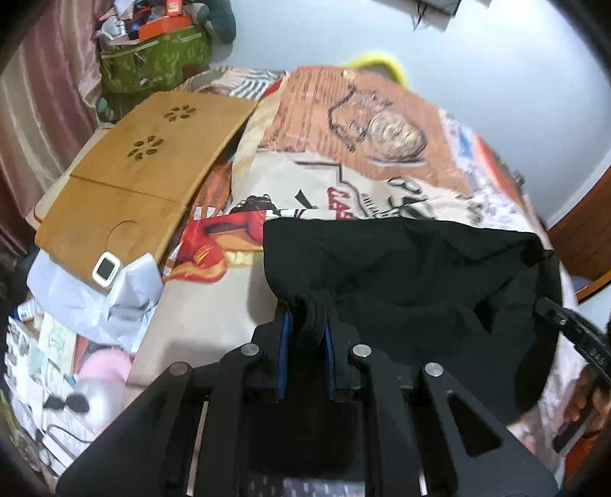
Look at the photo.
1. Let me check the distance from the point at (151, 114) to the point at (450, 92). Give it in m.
1.435 m
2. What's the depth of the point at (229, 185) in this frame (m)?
0.374 m
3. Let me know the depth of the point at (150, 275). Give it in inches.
9.5 in
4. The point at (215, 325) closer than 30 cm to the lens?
Yes
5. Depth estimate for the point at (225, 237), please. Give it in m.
0.218 m
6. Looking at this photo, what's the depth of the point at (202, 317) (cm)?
17.4 cm
